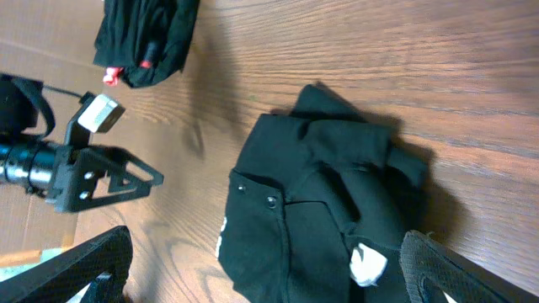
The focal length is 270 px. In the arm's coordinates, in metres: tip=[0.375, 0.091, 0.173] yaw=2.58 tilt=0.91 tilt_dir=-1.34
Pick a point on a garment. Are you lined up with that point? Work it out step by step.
Garment: at (326, 194)
Spot straight below the gripper: (402, 221)
Gap right in the image ≈ -0.063 m
Gap up in the image ≈ 0.019 m
Image right, in the arm's axes = (cos(yaw), sin(yaw)) = (cos(2.58), sin(2.58)) = (-0.846, 0.533)
Image up, in the arm's axes = (-sin(yaw), cos(yaw)) = (-0.533, -0.846)
Move = gap right * image right + gap up * image up = -0.063 * (-0.846, 0.533) + 0.019 * (-0.533, -0.846) = (0.043, -0.050) m
Target = tip + move = (0.375, 0.091) + (0.043, -0.050) = (0.418, 0.041) m
Distance to move = sqrt(0.043^2 + (-0.050)^2) = 0.066 m
Lined up (within 0.02 m)? 0.066 >= 0.02, so no
